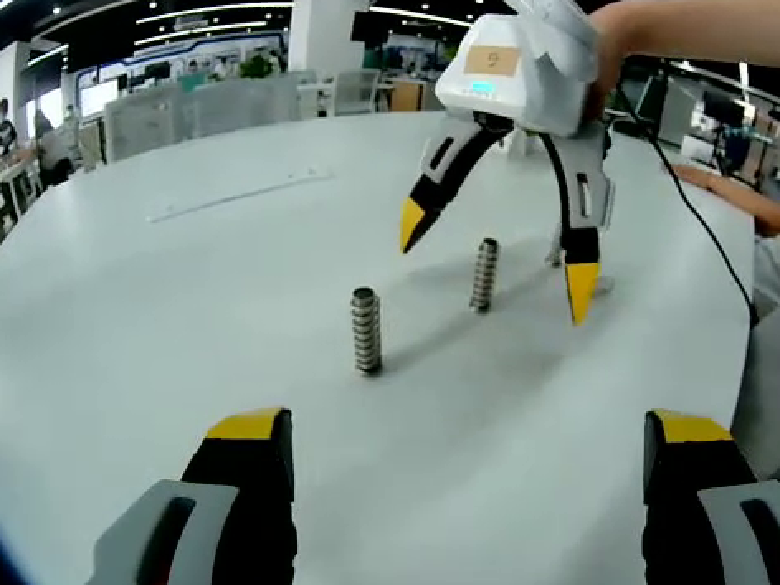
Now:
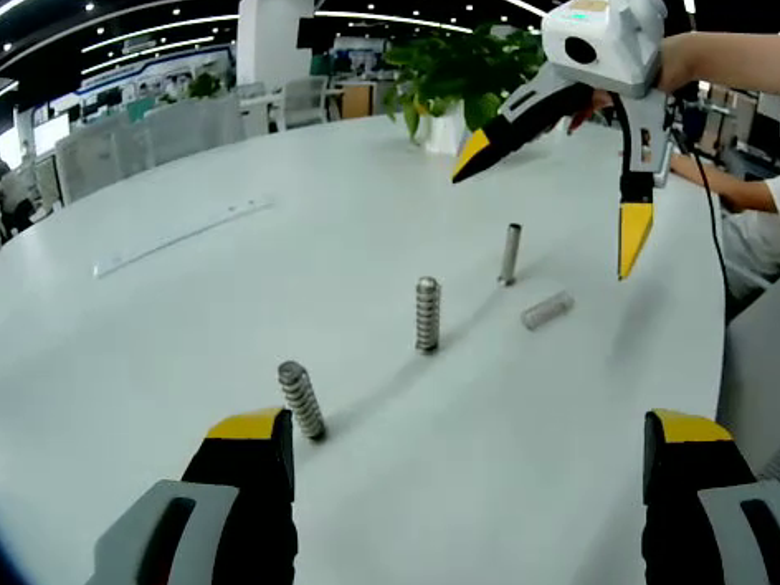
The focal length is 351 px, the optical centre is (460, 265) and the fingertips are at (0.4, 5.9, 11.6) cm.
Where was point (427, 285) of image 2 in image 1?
[488, 246]
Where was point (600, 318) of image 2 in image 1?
[632, 311]
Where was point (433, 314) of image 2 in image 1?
[491, 274]
